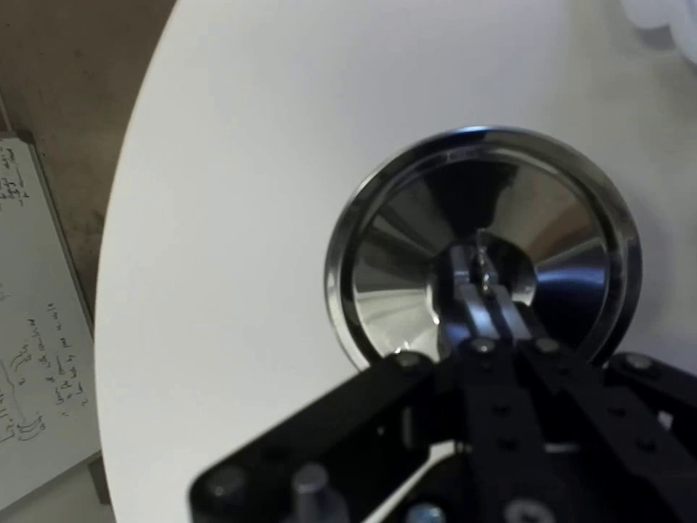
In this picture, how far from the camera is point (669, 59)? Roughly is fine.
Approximately 0.18 m.
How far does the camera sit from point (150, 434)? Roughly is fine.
Approximately 0.36 m.
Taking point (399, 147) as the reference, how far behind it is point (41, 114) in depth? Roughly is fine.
Approximately 1.25 m.
